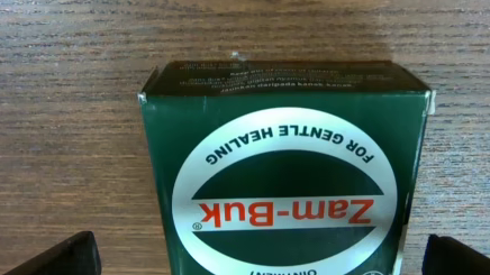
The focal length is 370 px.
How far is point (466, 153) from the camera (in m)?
0.116
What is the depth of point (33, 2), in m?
0.098
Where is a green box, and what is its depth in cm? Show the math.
Location: (286, 137)
Endpoints: (155, 177), (415, 177)
Size in the image = 415 - 155 = 260 px
Physical size ≈ 6.3 cm
Depth = focal length × physical size / size in the image = 370 × 6.3 / 260 = 9.0 cm
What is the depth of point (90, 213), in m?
0.125
